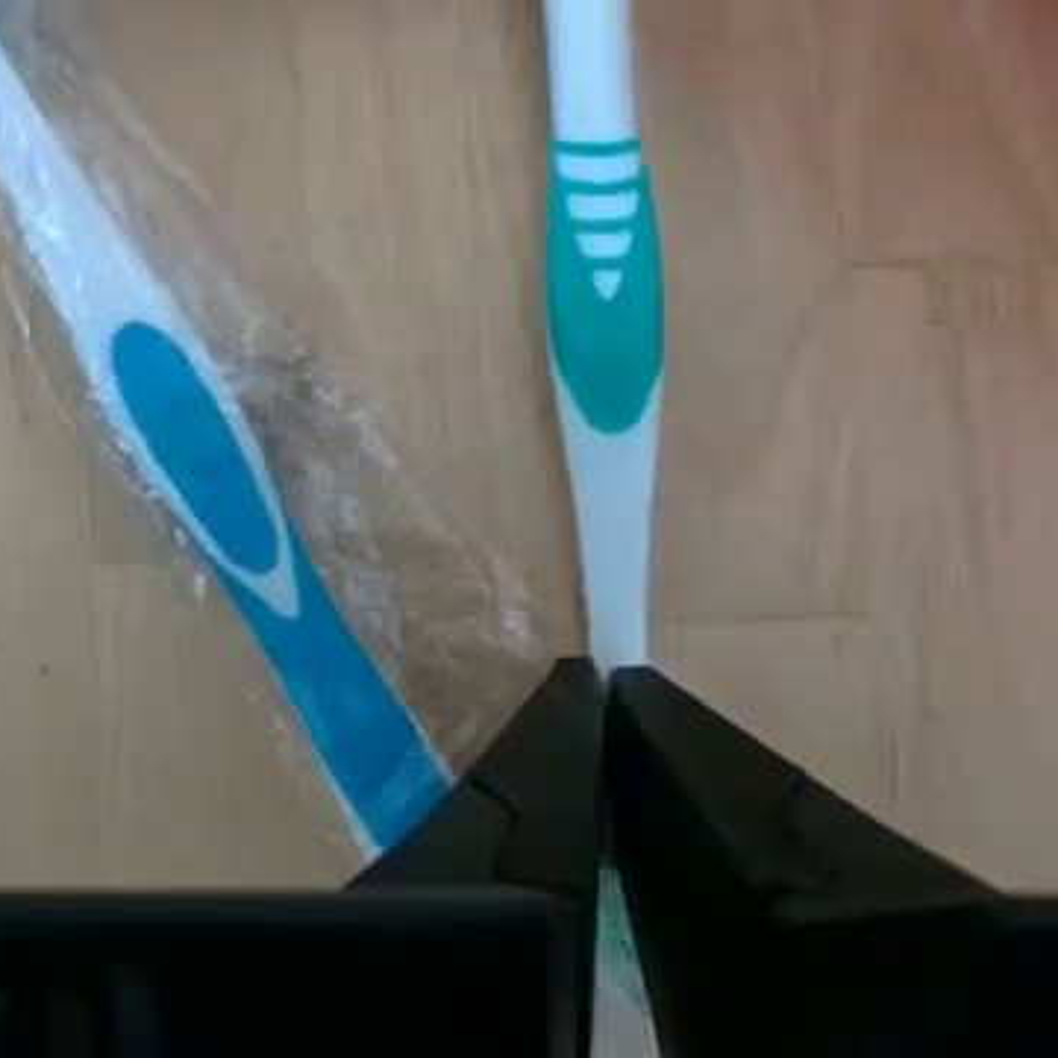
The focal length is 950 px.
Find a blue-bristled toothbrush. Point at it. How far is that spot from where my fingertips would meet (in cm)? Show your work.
Where the fingertips would meet: pixel (597, 698), depth ≈ 10.9 cm
Blue-bristled toothbrush: pixel (157, 380), depth ≈ 11.1 cm
Forward = object depth - fingertip depth = 11.1 - 10.9 = 0.2 cm
Right of the fingertips ≈ -5.1 cm
Down from the fingertips ≈ -3.7 cm
Straight-line distance = sqrt(forward^2 + right^2 + down^2) = sqrt(0.2^2 + (-5.1)^2 + (-3.7)^2) = 6.3 cm
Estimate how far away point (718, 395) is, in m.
0.11
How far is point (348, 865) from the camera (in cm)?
10.9
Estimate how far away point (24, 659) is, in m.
0.11
